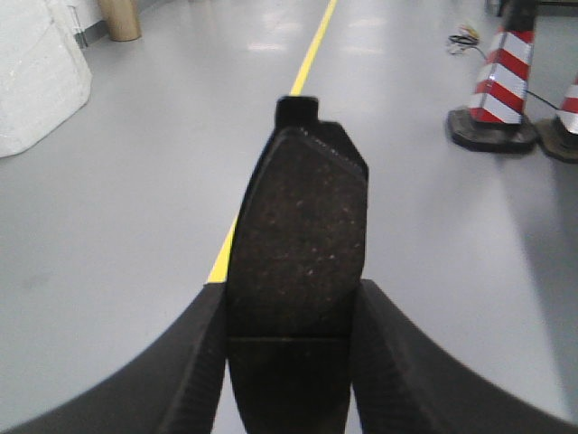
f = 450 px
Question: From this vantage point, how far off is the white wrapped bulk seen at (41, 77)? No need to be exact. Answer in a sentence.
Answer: The range from the camera to the white wrapped bulk seen at (41, 77) is 2.2m.

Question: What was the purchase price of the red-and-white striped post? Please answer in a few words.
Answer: The photo cannot tell.

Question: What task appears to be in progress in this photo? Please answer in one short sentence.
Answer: A gripper appears to be holding or handling a dark object above a grey floor marked with a yellow line.

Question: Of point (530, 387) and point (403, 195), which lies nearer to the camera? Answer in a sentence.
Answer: When point (530, 387) and point (403, 195) are compared by distance to the camera, the closer is point (530, 387).

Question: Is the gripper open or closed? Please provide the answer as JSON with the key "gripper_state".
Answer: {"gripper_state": "closed"}

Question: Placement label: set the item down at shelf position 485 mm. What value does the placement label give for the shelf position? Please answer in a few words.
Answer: 485 mm

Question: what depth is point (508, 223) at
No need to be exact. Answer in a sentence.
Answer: The z-distance from the camera to point (508, 223) is 1.7m.

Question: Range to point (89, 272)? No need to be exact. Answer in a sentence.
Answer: The distance from the camera to point (89, 272) is 1.5m.

